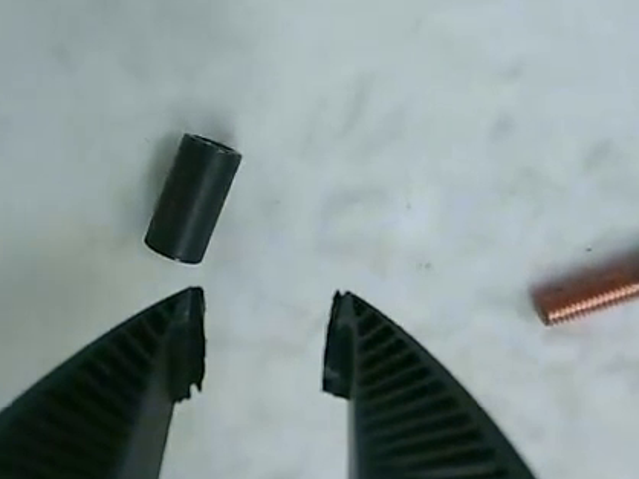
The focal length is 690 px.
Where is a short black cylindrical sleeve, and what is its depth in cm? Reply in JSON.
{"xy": [194, 196], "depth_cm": 18.8}
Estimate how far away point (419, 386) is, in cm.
10.1
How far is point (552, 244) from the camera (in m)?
0.192
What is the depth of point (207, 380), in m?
0.208
